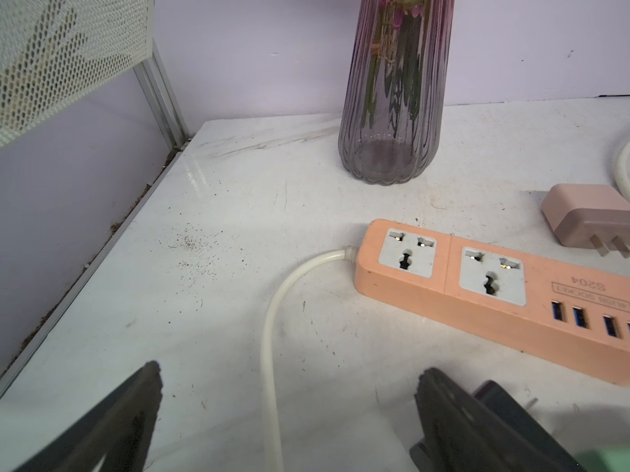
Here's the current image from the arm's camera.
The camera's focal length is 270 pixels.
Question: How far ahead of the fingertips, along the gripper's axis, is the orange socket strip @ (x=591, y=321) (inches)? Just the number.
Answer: 1.7

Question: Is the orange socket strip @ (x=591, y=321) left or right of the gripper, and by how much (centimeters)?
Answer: right by 15.8

